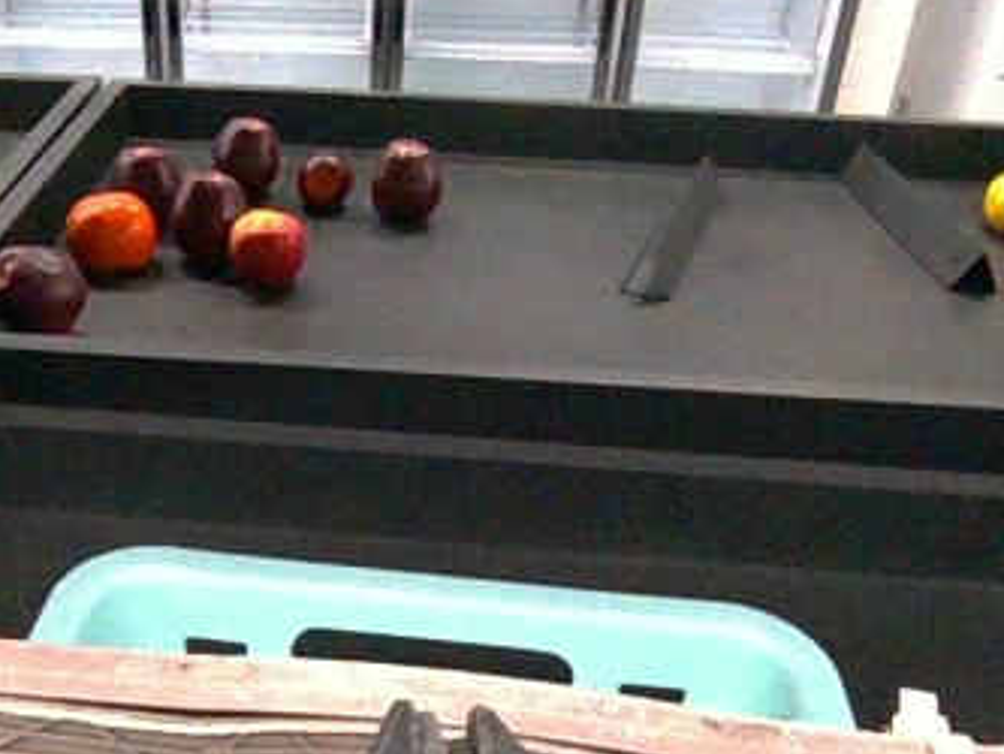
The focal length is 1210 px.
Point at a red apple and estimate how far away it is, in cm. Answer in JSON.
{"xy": [266, 236], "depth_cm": 113.9}
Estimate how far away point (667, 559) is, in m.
0.791
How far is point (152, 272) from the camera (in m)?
1.211
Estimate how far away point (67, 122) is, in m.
1.390
